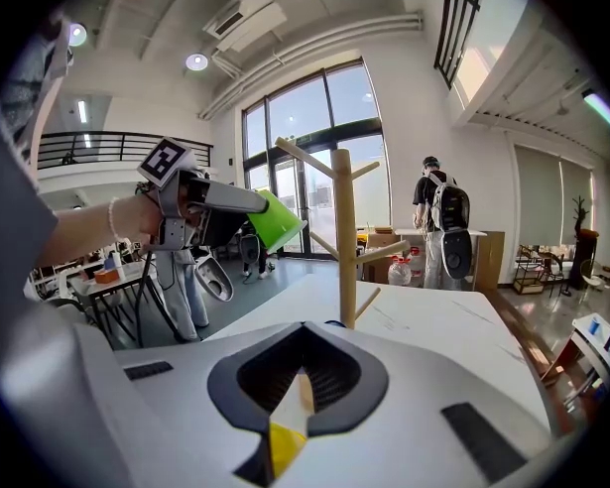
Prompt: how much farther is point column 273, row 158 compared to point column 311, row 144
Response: My estimate is 0.46 m.

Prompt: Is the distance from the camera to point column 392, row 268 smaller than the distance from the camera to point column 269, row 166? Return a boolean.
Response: true

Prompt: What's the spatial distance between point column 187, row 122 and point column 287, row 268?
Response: It comes to 5.06 m.

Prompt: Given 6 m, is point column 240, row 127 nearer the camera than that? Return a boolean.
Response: true

